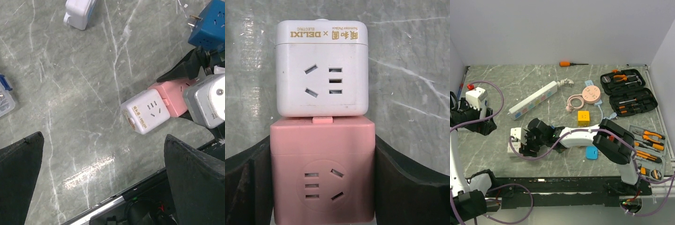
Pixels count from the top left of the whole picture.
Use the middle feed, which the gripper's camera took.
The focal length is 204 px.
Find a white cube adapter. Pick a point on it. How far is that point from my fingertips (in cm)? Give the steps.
Where the fingertips would meet: at (325, 137), depth ≈ 14.9 cm
White cube adapter: at (320, 70), depth ≈ 11.9 cm
Forward = object depth - fingertip depth = 11.9 - 14.9 = -3.0 cm
Right of the fingertips ≈ -0.1 cm
Down from the fingertips ≈ -4.3 cm
Total distance = √(forward² + right² + down²) = √((-3.0)² + (-0.1)² + (-4.3)²) = 5.2 cm
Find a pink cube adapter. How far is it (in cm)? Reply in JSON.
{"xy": [323, 174], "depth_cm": 11.0}
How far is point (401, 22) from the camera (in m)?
0.185
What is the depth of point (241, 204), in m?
0.082
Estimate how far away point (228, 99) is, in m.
0.173
